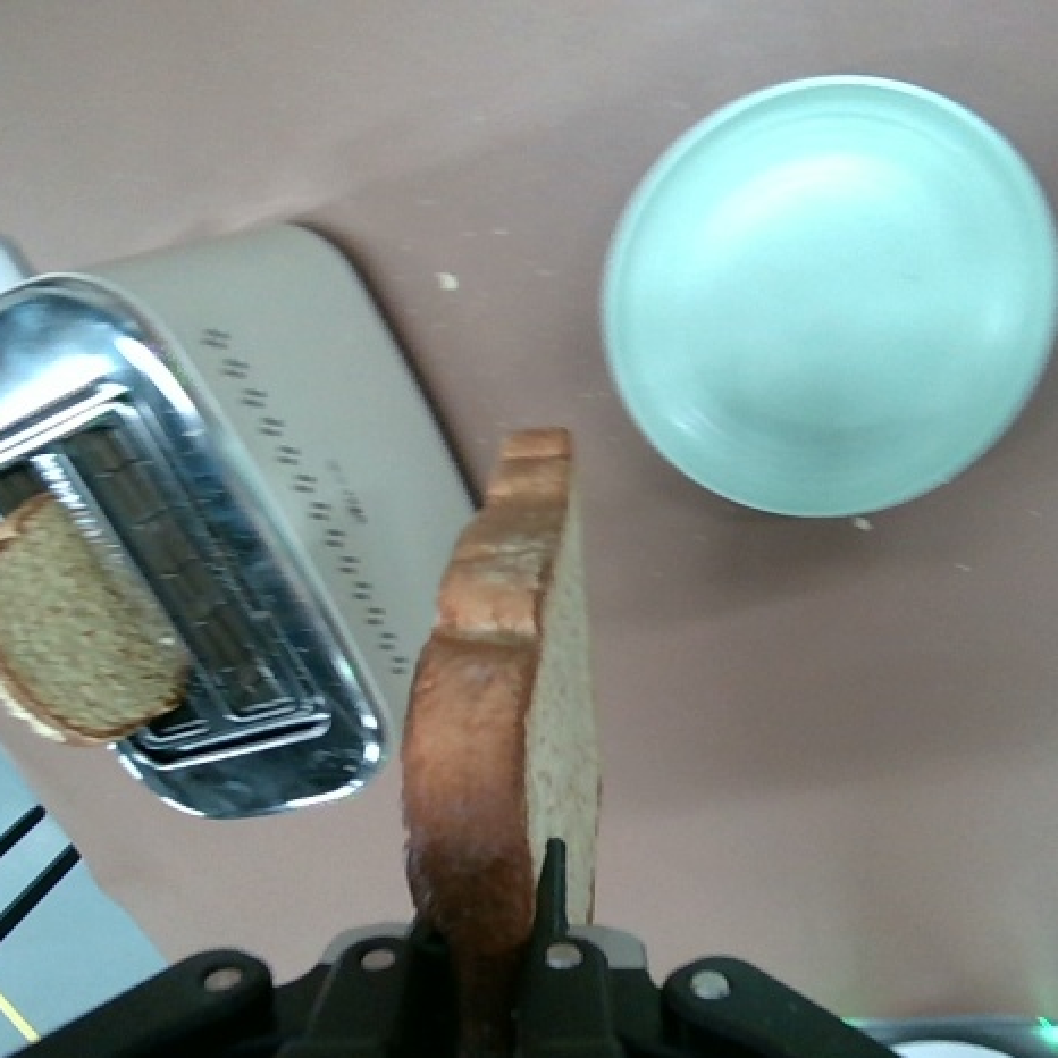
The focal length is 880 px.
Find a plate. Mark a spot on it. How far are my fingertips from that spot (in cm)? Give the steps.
Where the fingertips would meet: pixel (501, 887), depth ≈ 16.4 cm
Plate: pixel (834, 271), depth ≈ 40.5 cm
Forward = object depth − fingertip depth = 40.5 − 16.4 = 24.1 cm
Right of the fingertips ≈ 13.9 cm
Down from the fingertips ≈ -19.3 cm
Straight-line distance = √(forward² + right² + down²) = √(24.1² + 13.9² + (-19.3)²) = 33.9 cm
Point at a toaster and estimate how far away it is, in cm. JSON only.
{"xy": [214, 398], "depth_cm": 33.4}
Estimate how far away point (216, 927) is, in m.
0.788
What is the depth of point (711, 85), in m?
0.390
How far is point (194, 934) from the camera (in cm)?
80.3
